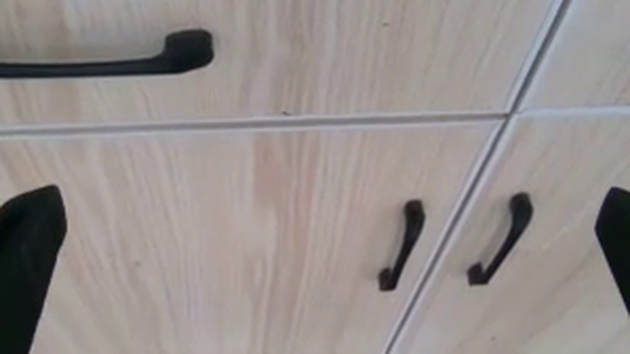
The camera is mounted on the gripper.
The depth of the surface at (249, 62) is 34.0 cm.
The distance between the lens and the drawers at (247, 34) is 32.5 cm.
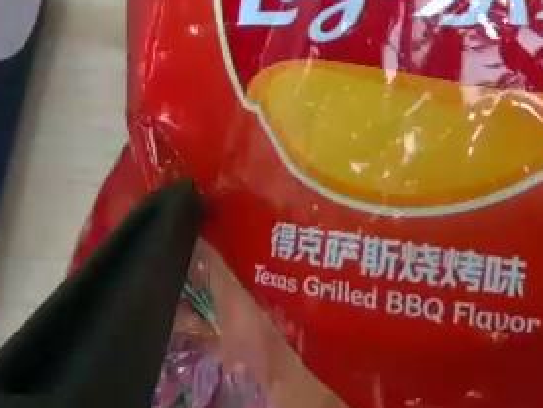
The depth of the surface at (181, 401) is 12.4 cm.
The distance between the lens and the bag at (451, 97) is 11.1 cm.
